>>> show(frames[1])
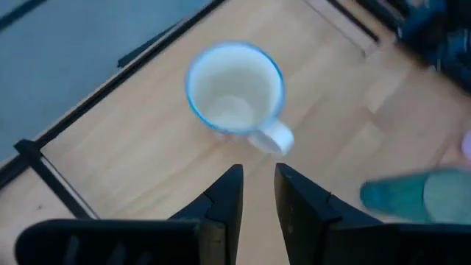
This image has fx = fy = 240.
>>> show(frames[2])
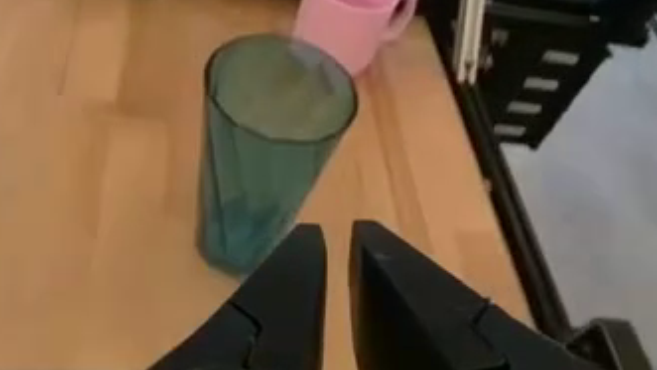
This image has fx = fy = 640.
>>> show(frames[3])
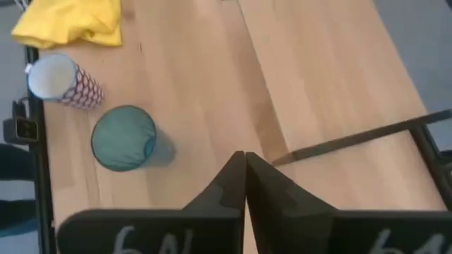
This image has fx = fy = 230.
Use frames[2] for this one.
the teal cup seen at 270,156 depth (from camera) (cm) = 35.9
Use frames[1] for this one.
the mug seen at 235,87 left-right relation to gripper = left
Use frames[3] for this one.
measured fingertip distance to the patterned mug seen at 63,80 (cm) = 40.9
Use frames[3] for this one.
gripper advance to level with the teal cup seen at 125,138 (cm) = 18.2
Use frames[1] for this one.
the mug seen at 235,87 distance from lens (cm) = 22.5
